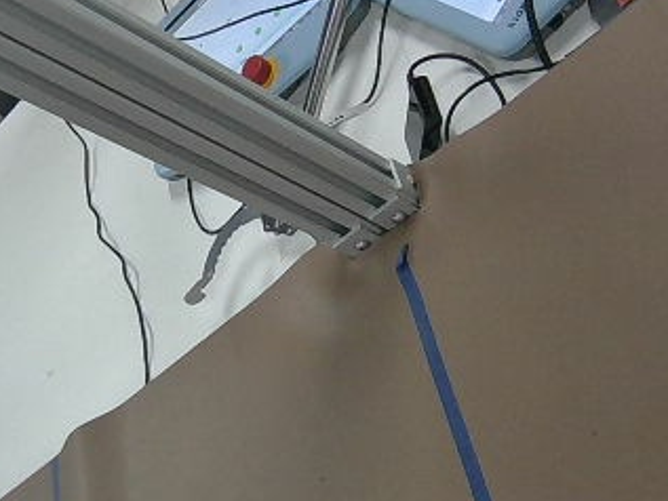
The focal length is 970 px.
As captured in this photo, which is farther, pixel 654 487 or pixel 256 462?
pixel 256 462

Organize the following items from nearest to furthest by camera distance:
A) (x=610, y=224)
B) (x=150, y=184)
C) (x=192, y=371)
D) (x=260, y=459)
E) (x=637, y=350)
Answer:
(x=637, y=350) → (x=610, y=224) → (x=260, y=459) → (x=192, y=371) → (x=150, y=184)

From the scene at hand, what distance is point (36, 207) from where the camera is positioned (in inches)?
49.55

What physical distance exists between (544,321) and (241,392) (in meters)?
0.248

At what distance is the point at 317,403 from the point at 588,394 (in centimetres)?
19.5

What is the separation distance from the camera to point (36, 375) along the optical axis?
1119mm

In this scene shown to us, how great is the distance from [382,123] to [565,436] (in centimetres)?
39.5

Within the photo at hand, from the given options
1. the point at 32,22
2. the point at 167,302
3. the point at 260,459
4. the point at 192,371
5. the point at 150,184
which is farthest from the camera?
the point at 150,184

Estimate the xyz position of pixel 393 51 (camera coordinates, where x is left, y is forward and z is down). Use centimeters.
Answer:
(-5.1, 85.7, -17.4)

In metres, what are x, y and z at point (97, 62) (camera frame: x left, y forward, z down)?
(0.118, 0.481, -0.095)

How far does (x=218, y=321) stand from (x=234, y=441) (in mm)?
241

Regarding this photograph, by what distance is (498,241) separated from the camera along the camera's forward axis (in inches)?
23.03

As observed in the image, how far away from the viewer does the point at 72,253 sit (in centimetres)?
115.2

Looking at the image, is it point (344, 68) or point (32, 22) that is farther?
point (344, 68)

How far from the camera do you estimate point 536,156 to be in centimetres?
58.5

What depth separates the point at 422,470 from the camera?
57.0 centimetres

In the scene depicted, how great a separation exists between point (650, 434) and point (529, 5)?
275 mm

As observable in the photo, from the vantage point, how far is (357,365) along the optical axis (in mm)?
631

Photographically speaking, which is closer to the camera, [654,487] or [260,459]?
[654,487]

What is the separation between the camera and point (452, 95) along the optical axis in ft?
2.597

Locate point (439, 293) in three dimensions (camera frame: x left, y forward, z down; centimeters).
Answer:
(-6.4, 60.2, 2.6)

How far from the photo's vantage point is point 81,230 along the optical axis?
1157mm

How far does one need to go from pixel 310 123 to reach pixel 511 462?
0.725 ft
